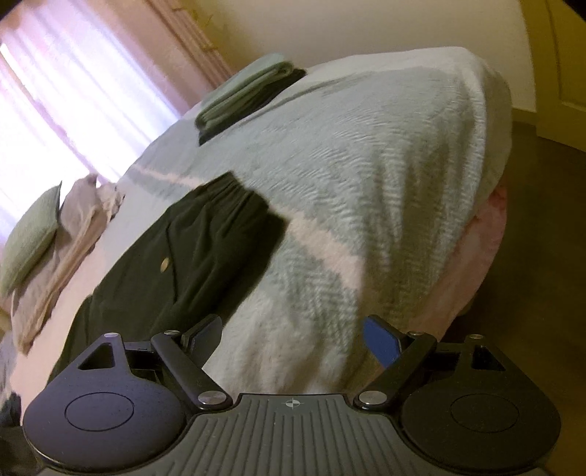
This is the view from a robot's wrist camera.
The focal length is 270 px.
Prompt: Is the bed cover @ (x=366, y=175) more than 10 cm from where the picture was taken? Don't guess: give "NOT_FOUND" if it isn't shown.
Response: yes

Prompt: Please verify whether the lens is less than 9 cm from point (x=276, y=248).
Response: no

